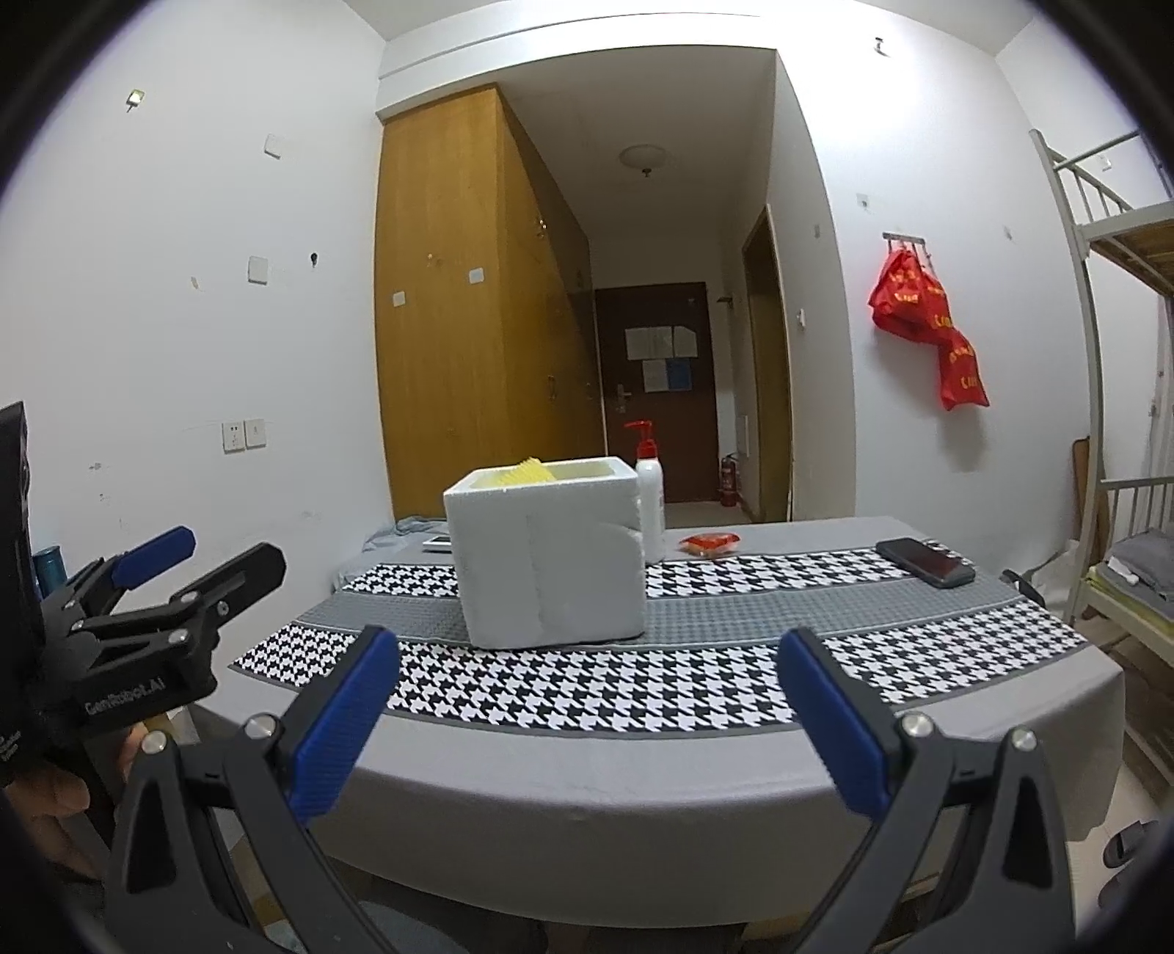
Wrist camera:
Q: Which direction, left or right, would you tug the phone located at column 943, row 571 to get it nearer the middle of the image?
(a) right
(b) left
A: b
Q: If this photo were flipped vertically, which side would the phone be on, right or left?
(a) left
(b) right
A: b
